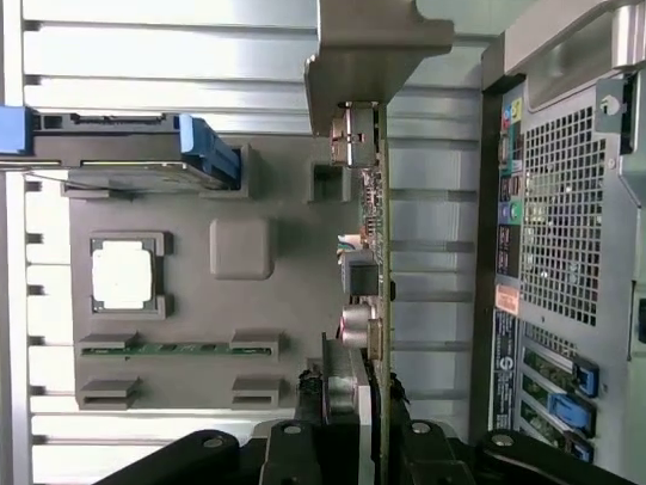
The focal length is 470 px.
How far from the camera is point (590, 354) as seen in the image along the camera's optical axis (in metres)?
0.230

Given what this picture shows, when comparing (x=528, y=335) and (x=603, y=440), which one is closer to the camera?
(x=603, y=440)

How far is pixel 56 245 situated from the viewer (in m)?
0.361

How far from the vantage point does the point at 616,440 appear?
0.208 meters

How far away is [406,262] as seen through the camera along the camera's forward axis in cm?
36.7

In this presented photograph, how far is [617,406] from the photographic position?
0.208 m

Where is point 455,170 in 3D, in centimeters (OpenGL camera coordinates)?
(10.3, 5.6, -36.4)

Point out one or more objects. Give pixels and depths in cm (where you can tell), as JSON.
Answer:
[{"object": "holder", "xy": [293, 293], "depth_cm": 36.1}, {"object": "gpu", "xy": [379, 257]}]

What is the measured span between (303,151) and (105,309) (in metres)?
0.188

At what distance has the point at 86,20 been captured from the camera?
357 mm

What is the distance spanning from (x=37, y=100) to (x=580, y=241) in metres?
0.386

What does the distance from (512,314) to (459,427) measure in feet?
0.365

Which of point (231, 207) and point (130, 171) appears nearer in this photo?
point (130, 171)

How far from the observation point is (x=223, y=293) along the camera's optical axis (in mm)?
359

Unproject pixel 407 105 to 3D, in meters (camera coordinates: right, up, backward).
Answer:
(0.065, 0.105, -0.361)

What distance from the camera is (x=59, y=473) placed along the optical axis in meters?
0.370

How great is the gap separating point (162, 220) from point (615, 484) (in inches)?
12.92

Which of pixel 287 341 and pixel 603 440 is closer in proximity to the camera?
pixel 603 440
